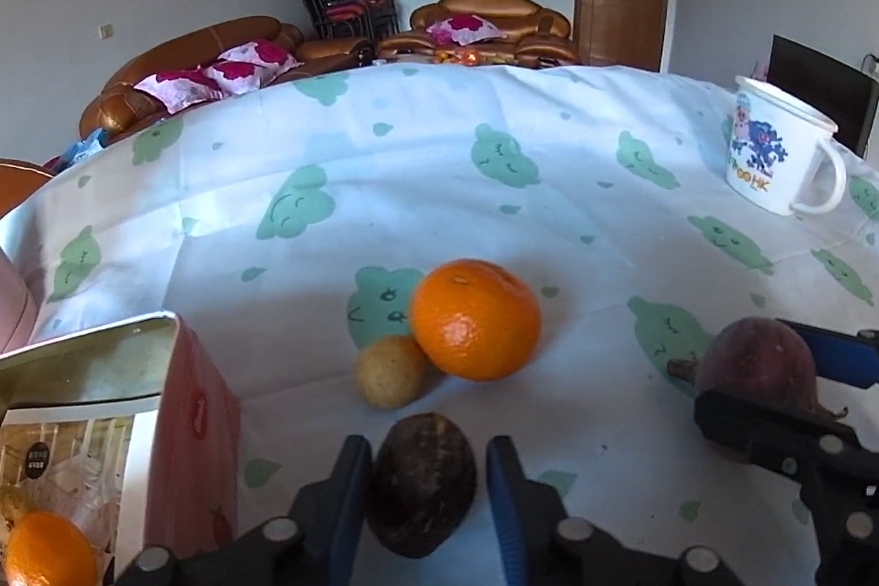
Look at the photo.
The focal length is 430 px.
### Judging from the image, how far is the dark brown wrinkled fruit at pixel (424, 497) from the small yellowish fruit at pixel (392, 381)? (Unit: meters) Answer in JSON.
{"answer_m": 0.049}

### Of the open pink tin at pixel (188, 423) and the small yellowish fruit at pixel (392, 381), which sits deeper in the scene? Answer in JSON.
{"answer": "small yellowish fruit"}

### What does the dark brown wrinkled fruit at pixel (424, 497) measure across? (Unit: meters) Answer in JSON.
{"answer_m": 0.028}

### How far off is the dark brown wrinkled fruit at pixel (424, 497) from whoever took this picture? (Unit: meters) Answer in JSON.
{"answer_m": 0.100}

